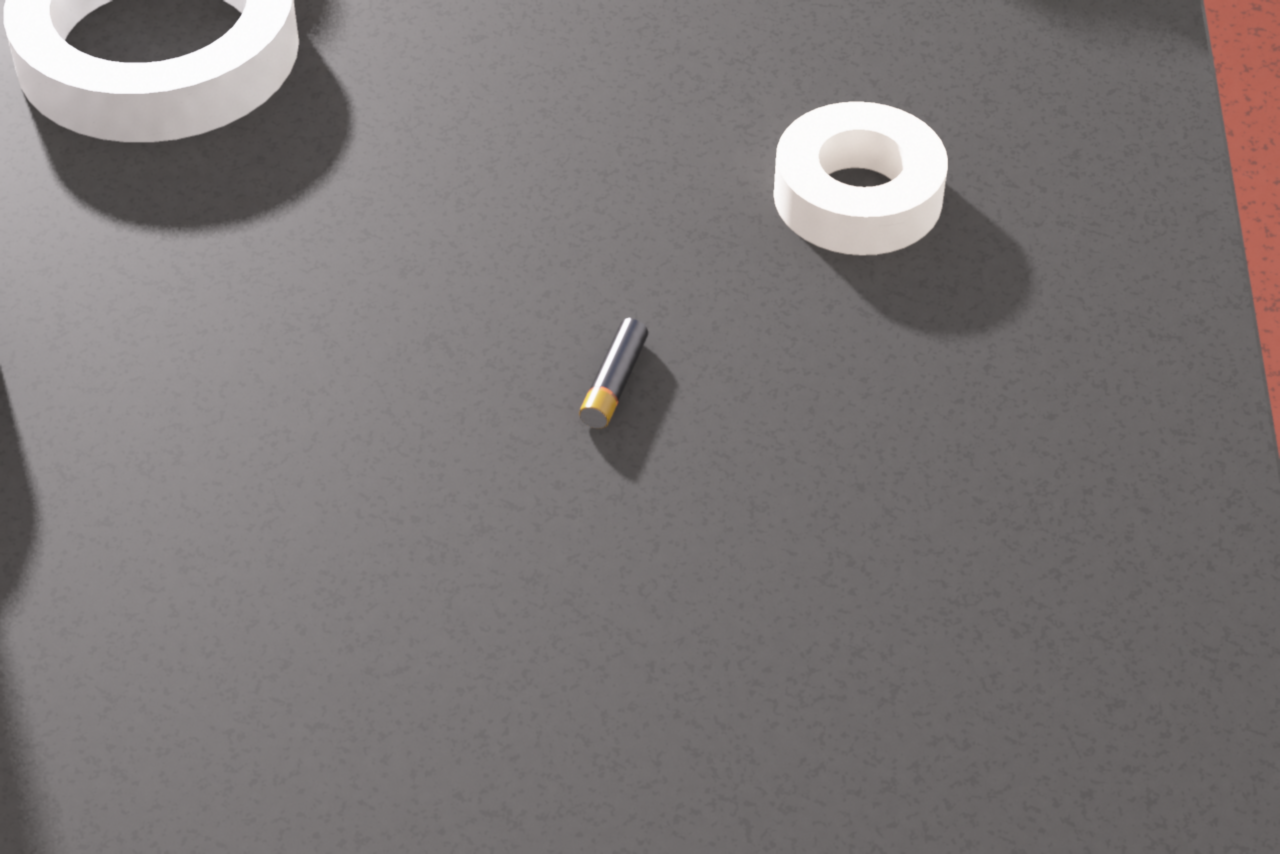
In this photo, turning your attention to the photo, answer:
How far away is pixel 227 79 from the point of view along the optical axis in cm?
89.4

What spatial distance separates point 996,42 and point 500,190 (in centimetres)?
21.1

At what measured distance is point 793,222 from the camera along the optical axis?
0.867 metres

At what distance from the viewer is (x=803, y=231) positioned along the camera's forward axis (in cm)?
86.5

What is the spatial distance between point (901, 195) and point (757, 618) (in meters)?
0.185

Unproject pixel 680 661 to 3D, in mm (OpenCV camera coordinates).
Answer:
(13, 73, 741)

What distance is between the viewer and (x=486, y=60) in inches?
36.77

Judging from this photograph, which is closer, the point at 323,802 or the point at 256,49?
the point at 323,802

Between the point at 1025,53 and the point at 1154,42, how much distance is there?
0.171 ft

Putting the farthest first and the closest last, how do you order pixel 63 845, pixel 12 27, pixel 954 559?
pixel 12 27 → pixel 954 559 → pixel 63 845

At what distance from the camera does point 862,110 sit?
0.886 metres

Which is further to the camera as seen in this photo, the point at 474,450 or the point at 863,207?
the point at 863,207

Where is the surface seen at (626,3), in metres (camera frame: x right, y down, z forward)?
(-0.005, -0.170, 0.958)

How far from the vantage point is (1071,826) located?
0.702 m

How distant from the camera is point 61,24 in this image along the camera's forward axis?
0.936 m

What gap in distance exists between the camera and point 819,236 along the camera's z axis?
0.861 meters

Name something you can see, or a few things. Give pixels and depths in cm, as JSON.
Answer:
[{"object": "battery", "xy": [613, 373], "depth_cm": 80.8}]

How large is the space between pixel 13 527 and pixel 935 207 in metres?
0.342
